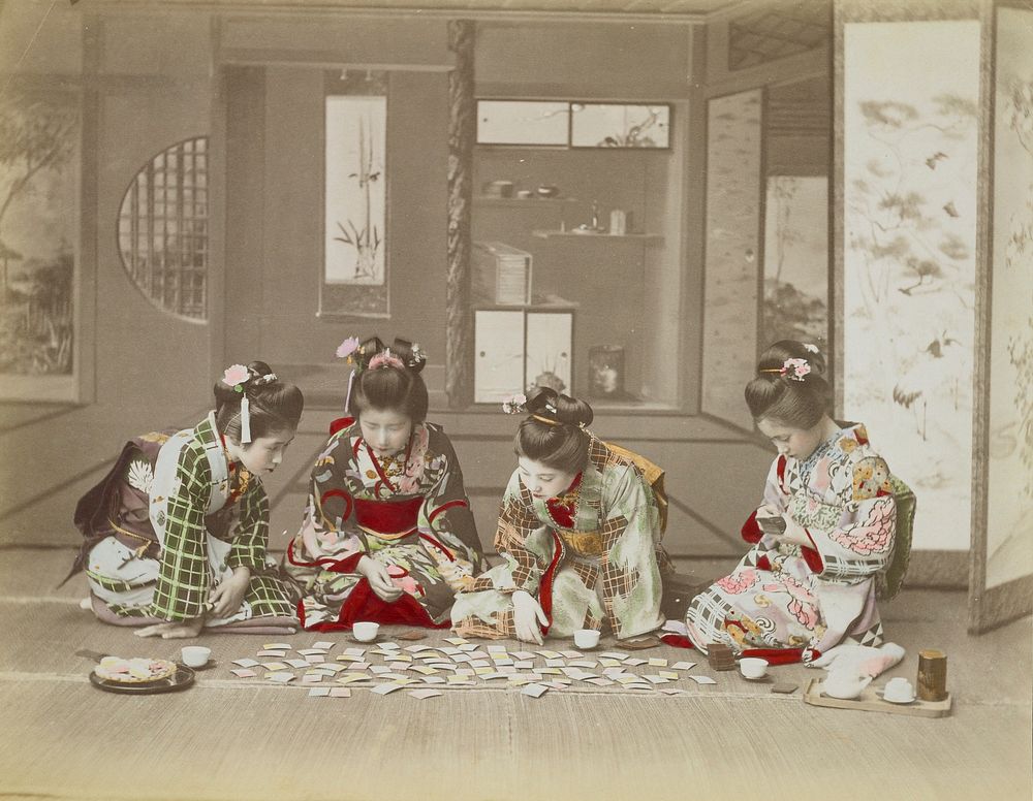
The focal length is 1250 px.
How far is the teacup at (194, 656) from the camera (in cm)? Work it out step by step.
Endpoints: (180, 658), (211, 658)
Physical span ≈ 10.1 cm
Span in the image = 211 - 180 = 31 px
Depth = focal length * physical span / span in the image = 1250 * 10.1 / 31 = 407.3 cm
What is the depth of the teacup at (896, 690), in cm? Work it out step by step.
Endpoints: (881, 692), (915, 692)
Physical span ≈ 10.4 cm
Span in the image = 915 - 881 = 34 px
Depth = focal length * physical span / span in the image = 1250 * 10.4 / 34 = 382.4 cm
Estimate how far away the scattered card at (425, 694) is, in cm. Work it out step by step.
Endpoints: (408, 695), (442, 692)
Physical span ≈ 10.7 cm
Span in the image = sqrt((442 - 408)^2 + (695 - 692)^2) = 34 px
Depth = focal length * physical span / span in the image = 1250 * 10.7 / 34 = 393.4 cm
